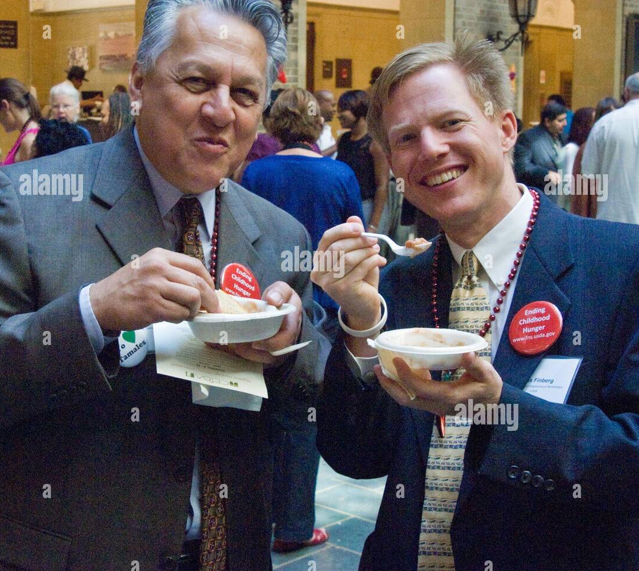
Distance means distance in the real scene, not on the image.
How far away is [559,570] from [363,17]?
53.6 ft

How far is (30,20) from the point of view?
15.7 metres

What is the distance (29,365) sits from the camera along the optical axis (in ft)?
5.09

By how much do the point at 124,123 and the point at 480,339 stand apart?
12.3 ft

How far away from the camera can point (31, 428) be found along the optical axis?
5.53 ft

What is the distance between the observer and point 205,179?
5.74 ft

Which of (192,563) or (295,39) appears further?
(295,39)

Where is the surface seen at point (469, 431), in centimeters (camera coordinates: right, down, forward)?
(30, 29, 179)

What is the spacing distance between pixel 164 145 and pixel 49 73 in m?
16.1

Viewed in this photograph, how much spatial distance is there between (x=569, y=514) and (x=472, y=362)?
437 mm

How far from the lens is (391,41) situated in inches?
690

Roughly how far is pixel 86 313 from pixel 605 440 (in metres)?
0.94

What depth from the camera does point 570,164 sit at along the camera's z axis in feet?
28.8

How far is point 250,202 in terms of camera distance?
79.5 inches

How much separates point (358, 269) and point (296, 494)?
256cm

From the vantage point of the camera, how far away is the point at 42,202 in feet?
5.58

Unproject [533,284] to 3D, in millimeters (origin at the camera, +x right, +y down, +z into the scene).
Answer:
(429, -3, 1818)

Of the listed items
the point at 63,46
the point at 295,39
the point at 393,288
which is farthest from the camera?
the point at 63,46

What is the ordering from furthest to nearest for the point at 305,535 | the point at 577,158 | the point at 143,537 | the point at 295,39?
the point at 295,39
the point at 577,158
the point at 305,535
the point at 143,537

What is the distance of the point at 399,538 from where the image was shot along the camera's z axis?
6.02 feet

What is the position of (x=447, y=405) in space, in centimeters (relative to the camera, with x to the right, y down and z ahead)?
(22, 21, 154)

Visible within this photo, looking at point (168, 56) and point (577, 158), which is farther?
point (577, 158)

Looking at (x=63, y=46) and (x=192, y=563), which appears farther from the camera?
(x=63, y=46)
